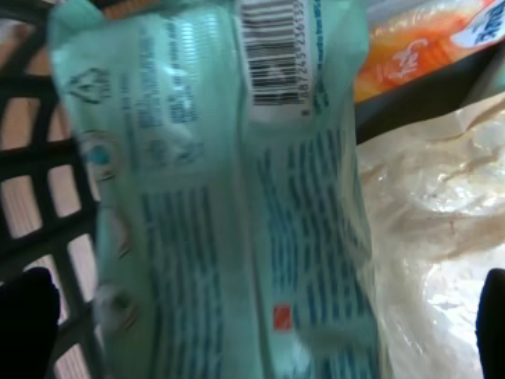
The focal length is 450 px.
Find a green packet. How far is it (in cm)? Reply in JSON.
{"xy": [203, 82], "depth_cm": 10.1}
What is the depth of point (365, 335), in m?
0.093
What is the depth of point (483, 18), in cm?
14.4
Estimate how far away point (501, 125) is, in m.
0.158
